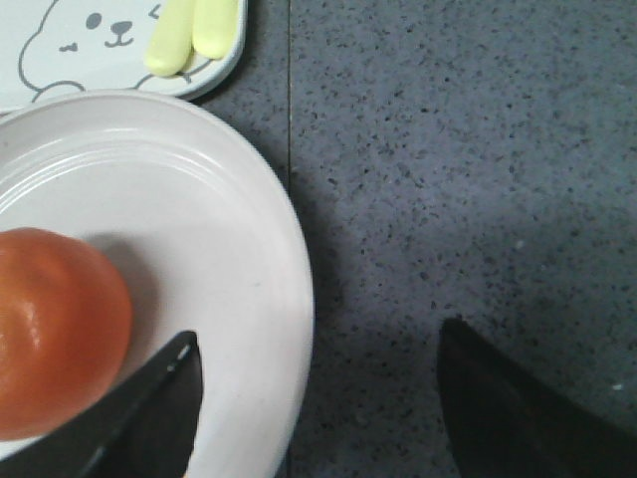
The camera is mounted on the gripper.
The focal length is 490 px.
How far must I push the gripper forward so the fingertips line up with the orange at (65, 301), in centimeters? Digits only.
4.2
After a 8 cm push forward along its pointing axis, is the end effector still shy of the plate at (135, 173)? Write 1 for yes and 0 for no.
1
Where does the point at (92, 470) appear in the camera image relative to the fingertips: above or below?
below
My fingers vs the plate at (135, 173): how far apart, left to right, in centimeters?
8.4 left
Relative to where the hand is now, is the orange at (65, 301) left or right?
left
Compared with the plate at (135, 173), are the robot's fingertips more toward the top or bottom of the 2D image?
bottom
